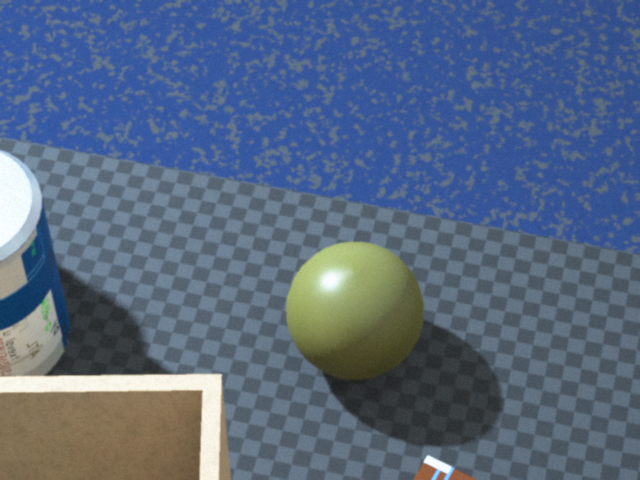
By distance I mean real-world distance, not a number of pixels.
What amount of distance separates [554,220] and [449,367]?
106.1cm

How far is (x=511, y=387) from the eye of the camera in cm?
80.3

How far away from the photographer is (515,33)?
6.639 ft

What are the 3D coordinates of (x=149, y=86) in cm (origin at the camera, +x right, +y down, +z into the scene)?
(-20.6, -18.5, 197.1)

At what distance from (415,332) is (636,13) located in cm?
135.6

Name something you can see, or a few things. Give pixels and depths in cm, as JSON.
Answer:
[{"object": "ball", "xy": [355, 310], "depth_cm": 75.7}]

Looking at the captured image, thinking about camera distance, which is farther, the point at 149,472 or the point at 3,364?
the point at 3,364

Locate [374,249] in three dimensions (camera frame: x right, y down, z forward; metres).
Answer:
(0.026, 0.005, 0.778)

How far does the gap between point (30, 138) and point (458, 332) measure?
1.185 metres

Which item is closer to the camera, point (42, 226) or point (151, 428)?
point (151, 428)

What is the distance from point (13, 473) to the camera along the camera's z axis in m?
0.653

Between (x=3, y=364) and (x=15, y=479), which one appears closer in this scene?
(x=15, y=479)

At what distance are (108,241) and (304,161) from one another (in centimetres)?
105.2

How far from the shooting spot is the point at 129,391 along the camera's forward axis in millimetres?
604

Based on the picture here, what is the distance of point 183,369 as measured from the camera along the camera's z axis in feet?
2.656

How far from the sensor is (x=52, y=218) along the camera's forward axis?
86.6 cm

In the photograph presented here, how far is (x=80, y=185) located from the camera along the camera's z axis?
0.879 m

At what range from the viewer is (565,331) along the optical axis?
2.700 feet
